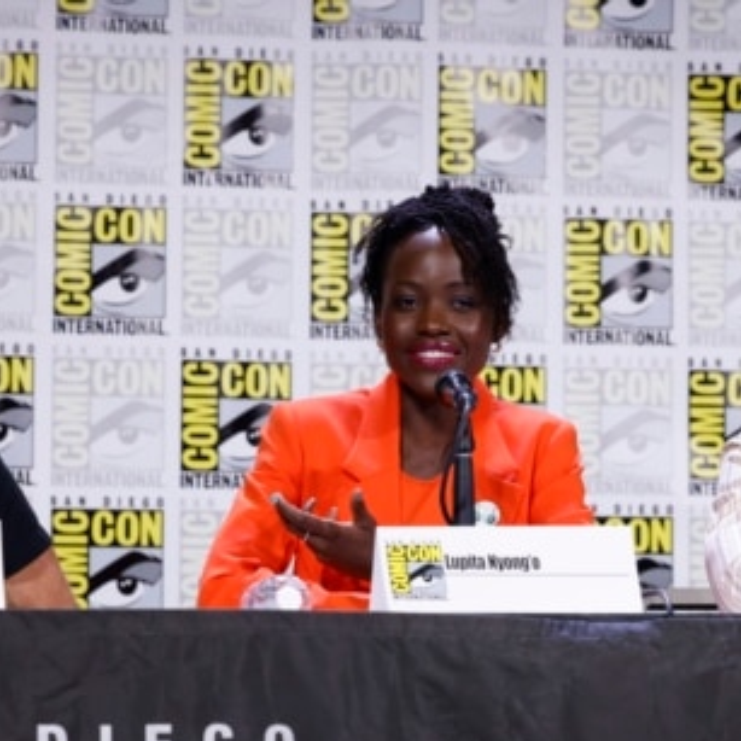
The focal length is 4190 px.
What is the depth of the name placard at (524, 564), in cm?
473.0
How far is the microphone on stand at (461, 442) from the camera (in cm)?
534.5
